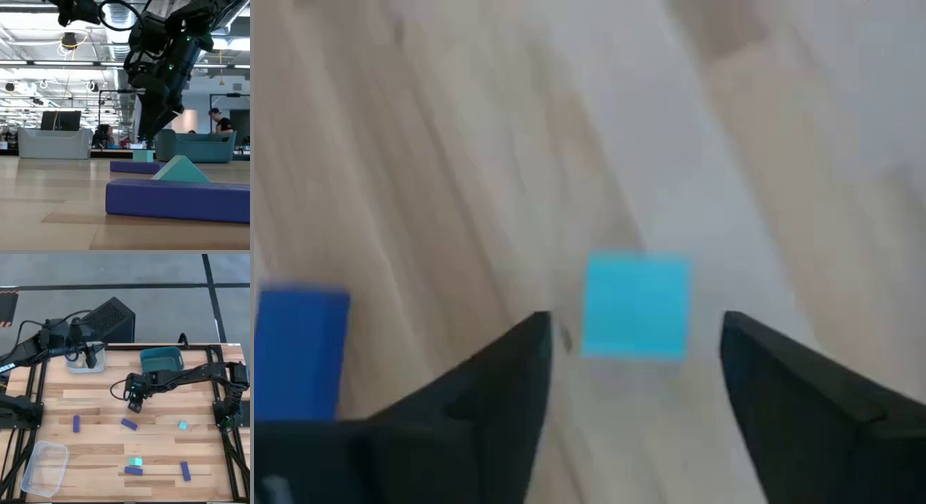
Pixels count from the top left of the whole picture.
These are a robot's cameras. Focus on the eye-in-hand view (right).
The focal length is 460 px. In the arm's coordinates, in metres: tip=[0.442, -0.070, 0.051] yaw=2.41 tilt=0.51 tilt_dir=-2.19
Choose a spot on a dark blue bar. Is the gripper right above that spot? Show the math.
Dark blue bar: pixel (297, 349)
Where the gripper would land: (634, 331)
Gap right in the image ≈ -0.113 m
Gap up in the image ≈ -0.007 m
Image right, in the arm's axes = (cos(yaw), sin(yaw)) = (cos(2.41), sin(2.41)) = (-0.744, 0.668)
Image up, in the arm's axes = (-sin(yaw), cos(yaw)) = (-0.668, -0.744)
Move = gap right · image right + gap up · image up = -0.113 · (-0.744, 0.668) + (-0.007) · (-0.668, -0.744) = (0.089, -0.070) m
New position = tip + move = (0.442, -0.070) + (0.089, -0.070) = (0.531, -0.140) m
Distance to move = √(0.089² + (-0.070)²) = 0.113 m
Lined up (within 0.02 m)? 0.113 ≥ 0.02, so no
